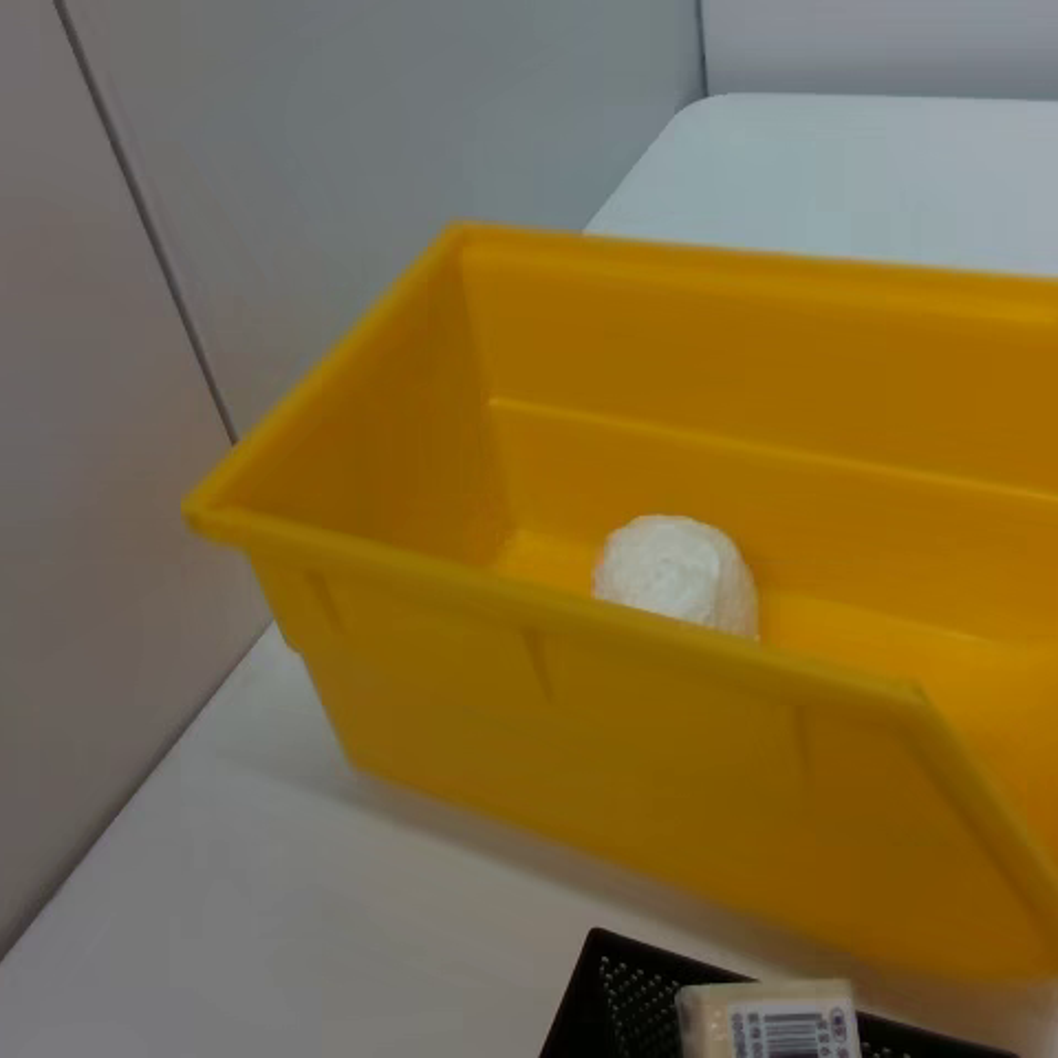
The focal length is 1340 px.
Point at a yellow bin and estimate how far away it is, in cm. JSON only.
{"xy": [900, 776], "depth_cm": 27.3}
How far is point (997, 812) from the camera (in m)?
0.264
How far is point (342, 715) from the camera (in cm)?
38.8
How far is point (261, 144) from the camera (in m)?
0.418
